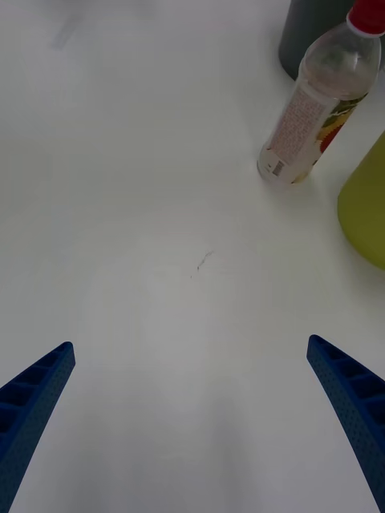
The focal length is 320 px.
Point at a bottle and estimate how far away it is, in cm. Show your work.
Position in the image: (332, 77)
Edges: (299, 76), (356, 104)
Size in pixels = sqrt((356 - 299)^2 + (104 - 76)^2) = 64 px
True size: about 5.9 cm
Depth = focal length * true size / size in pixels = 320 * 5.9 / 64 = 29.5 cm
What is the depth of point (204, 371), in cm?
31.6
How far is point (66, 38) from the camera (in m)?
0.450
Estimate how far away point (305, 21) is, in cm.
40.9
